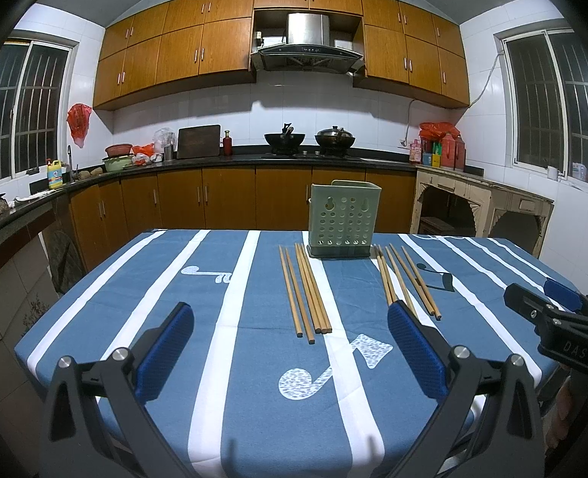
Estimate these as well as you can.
[request] In this picture, how far from the camera is the pale green perforated utensil holder at column 343, row 218?
[A] 352 cm [B] 175 cm [C] 87 cm [D] 43 cm
[reply] [D] 43 cm
[request] In this picture, how far from the camera is pixel column 398, row 228?
[A] 170 cm [B] 85 cm
[reply] [A] 170 cm
[request] In this picture, how far from the camera is the kitchen counter at column 254, row 159?
[A] 154 cm [B] 95 cm
[reply] [A] 154 cm
[request] In this picture, how far from the camera is pixel column 290, row 240?
[A] 54 cm [B] 238 cm [C] 113 cm
[reply] [A] 54 cm
